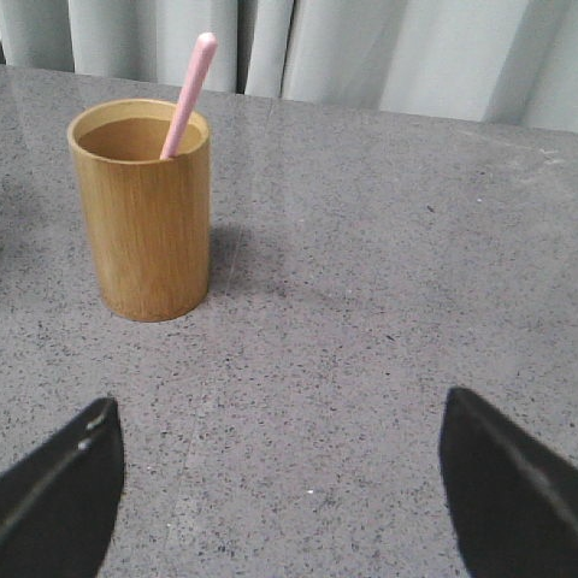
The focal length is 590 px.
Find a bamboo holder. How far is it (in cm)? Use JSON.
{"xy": [146, 204], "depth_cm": 34.2}
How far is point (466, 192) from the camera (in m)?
0.573
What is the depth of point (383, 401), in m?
0.378
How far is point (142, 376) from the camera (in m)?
0.377
